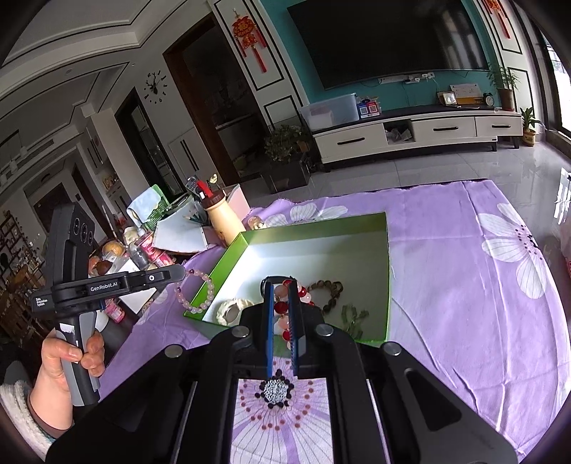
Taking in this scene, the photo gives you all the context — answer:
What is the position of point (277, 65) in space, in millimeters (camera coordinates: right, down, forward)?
(-41, -1570, 1639)

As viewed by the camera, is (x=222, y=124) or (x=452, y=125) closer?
(x=452, y=125)

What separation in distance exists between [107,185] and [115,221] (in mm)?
789

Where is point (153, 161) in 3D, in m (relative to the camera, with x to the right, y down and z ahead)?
(-2.382, -1.316, 3.412)

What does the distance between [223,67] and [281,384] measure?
417.8cm

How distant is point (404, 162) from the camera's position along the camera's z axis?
1524 mm

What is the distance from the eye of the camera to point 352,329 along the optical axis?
24.9 cm

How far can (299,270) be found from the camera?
15.09 inches

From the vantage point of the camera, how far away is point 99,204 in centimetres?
349.0

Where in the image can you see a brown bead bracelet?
(328,291)

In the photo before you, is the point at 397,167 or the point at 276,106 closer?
the point at 397,167

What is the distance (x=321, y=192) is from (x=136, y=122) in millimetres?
3603

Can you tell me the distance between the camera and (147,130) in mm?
3038

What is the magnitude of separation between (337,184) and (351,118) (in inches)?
22.52

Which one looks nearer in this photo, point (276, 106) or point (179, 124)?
point (276, 106)

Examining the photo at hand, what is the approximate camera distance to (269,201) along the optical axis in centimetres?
190.5

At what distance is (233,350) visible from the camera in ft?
0.226

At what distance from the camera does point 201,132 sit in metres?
2.430
